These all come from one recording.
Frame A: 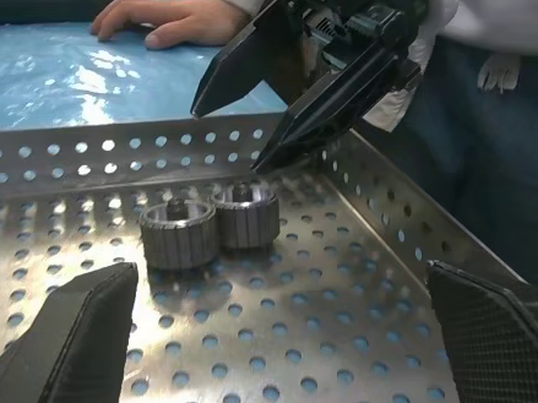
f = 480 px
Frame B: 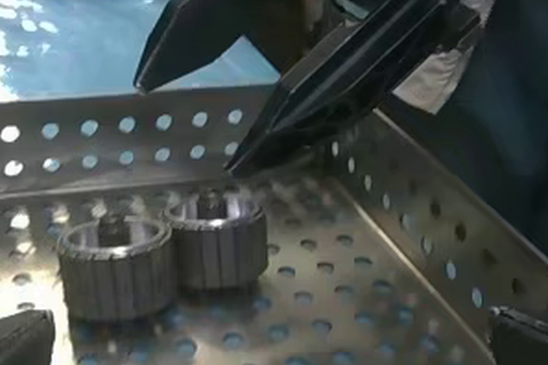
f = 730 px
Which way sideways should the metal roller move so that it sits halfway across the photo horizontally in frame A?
right
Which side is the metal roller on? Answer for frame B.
left
